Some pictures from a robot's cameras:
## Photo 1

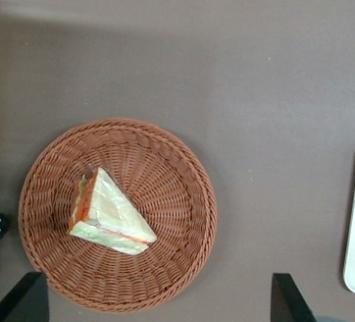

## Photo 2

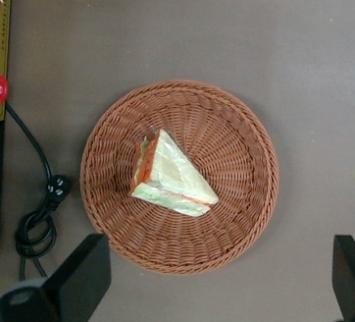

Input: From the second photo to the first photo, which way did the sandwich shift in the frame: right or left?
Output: left
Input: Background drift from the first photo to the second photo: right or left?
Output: right
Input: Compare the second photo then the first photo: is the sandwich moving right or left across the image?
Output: left
